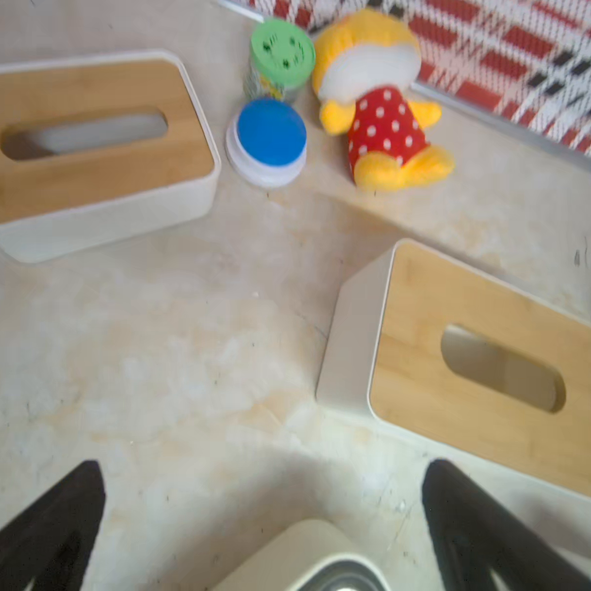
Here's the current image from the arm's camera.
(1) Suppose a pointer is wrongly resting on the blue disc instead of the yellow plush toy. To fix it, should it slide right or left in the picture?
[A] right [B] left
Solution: A
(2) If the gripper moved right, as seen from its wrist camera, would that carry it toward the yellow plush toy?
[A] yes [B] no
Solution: A
